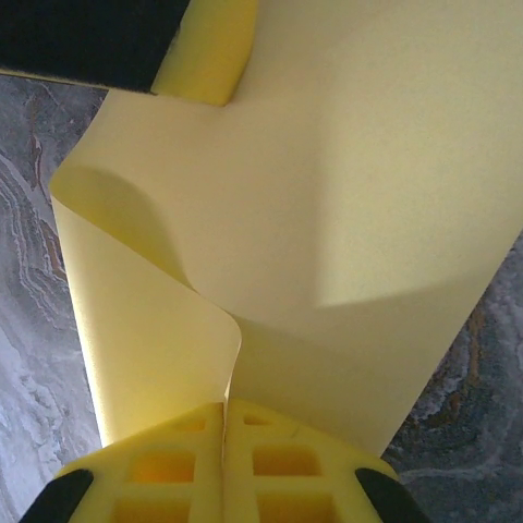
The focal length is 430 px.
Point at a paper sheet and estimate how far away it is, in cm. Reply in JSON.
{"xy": [342, 209], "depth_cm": 8.7}
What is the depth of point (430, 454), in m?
0.08
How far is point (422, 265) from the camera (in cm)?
8.1
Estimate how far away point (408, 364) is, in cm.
8.2
